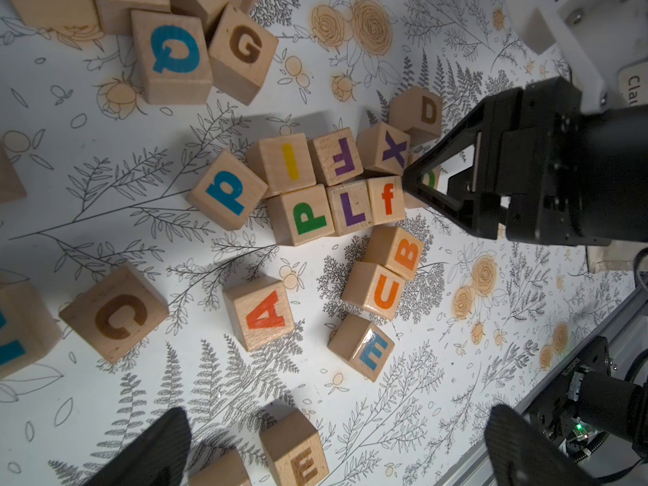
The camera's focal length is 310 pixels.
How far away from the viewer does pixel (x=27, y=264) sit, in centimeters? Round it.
15cm
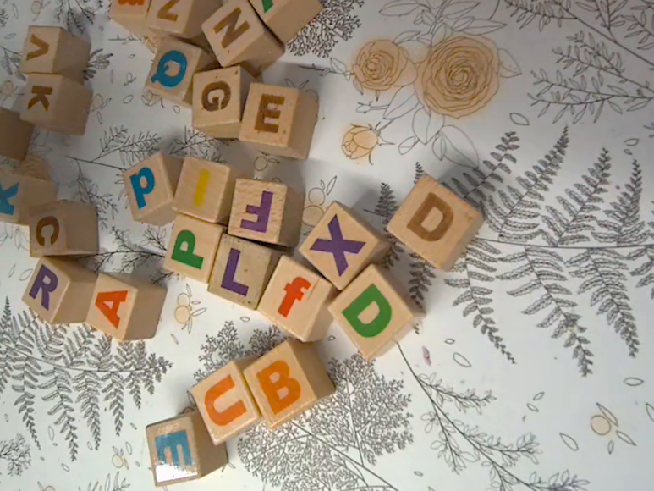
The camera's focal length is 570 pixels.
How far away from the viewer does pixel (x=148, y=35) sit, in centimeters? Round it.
34cm
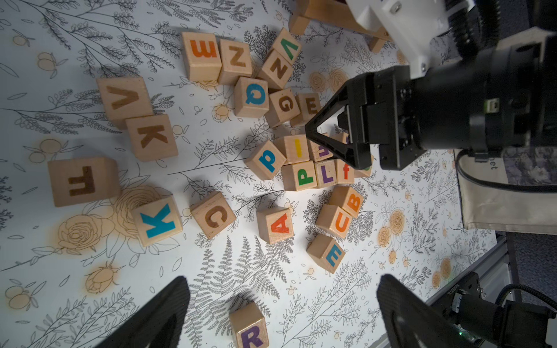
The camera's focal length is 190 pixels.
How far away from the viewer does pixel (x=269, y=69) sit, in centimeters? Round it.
21cm
